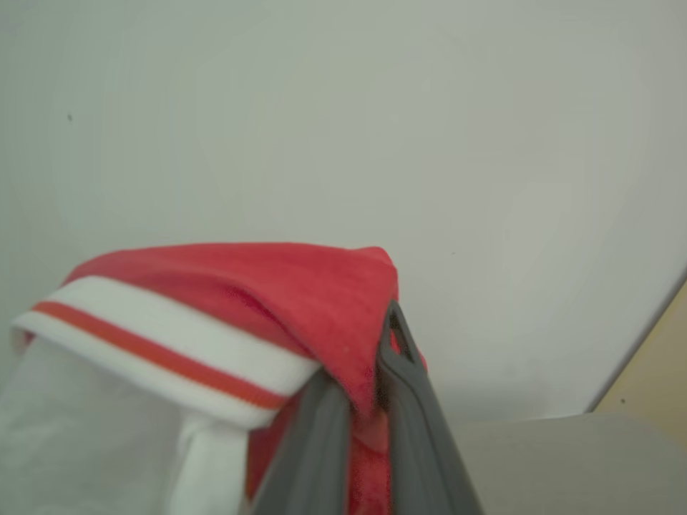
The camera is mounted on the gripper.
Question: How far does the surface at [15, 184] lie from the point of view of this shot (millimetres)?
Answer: About 386 millimetres.

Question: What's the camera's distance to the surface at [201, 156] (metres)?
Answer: It's 0.377 metres away.

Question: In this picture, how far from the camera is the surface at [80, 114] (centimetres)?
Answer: That's 37.8 centimetres.

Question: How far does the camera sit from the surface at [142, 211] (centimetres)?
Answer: It's 41.7 centimetres away.

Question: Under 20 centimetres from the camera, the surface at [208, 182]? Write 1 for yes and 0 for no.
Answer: 0

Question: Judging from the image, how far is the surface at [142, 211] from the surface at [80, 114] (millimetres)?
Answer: About 107 millimetres apart.

